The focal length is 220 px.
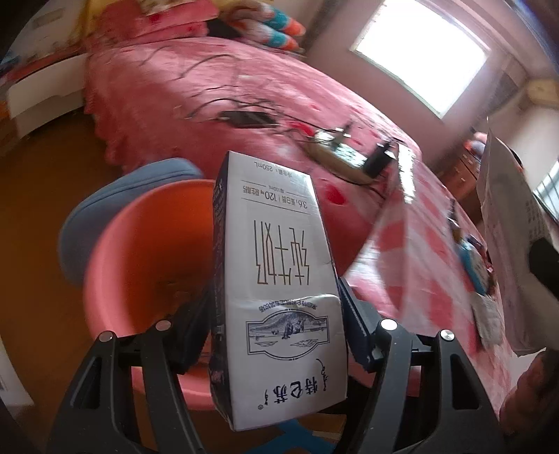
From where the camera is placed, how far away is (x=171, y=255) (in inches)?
10.64

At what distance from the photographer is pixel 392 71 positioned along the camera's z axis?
6.115 ft

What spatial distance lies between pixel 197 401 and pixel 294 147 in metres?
0.418

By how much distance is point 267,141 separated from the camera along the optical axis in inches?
14.92

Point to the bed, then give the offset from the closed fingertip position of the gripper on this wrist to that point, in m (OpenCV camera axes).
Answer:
[210,98], offset (-0.151, -0.332, 0.279)

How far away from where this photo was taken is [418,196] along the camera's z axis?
11.92 inches

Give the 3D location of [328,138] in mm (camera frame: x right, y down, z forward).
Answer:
(118, -203, 445)

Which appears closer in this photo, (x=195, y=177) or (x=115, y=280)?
(x=115, y=280)

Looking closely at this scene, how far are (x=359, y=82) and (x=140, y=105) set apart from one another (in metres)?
2.689

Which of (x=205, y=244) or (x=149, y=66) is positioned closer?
(x=205, y=244)

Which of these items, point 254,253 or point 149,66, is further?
point 149,66

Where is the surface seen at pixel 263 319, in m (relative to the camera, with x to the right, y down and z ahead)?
(-0.005, 0.034, 0.074)

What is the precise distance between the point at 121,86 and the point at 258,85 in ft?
1.515

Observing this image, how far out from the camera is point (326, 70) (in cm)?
222.0

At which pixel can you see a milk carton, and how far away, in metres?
(280, 279), 0.084 metres

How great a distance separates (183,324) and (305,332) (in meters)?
0.048

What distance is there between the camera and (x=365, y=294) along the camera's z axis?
0.152m

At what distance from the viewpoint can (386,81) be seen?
6.287 ft

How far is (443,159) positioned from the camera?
1937 millimetres
